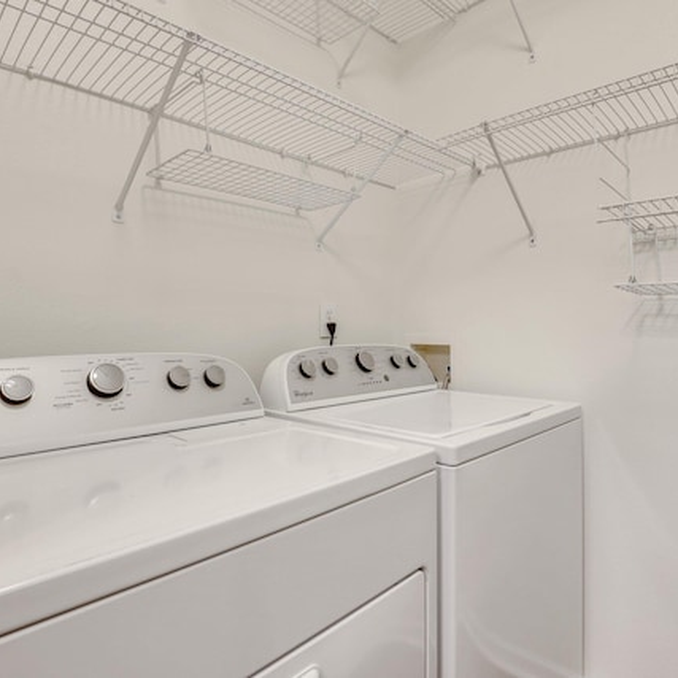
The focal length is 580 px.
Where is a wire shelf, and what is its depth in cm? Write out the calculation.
Position in the image: (248, 181)
Endpoints: (156, 167), (354, 199)
Apparent size = √((354 − 156)² + (199 − 167)²) = 201 px
Real size ≈ 43.4 cm
Depth = focal length × real size ÷ apparent size = 580 × 43.4 ÷ 201 = 125.2 cm
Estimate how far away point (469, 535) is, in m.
0.865
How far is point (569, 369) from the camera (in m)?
1.302
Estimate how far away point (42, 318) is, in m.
1.014
